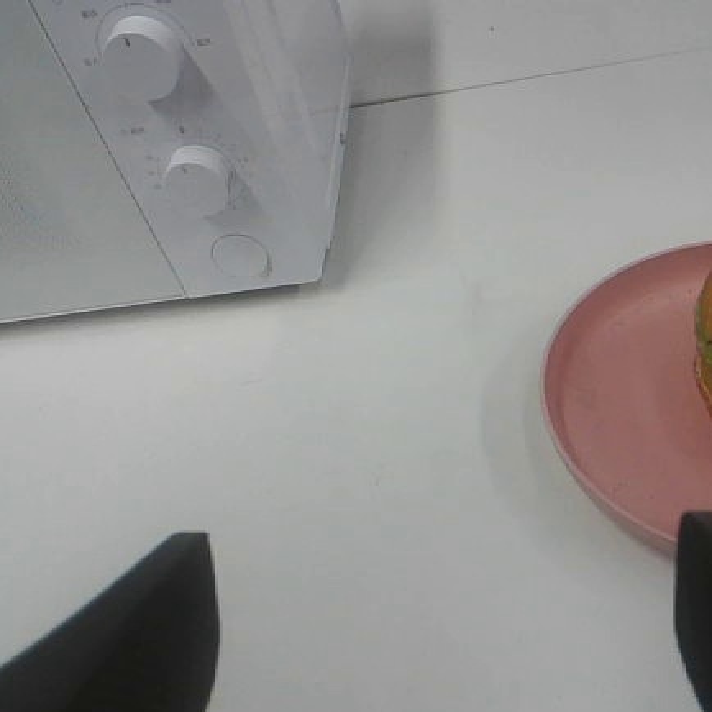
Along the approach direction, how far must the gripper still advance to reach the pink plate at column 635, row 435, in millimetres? about 287 mm
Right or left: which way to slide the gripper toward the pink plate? right
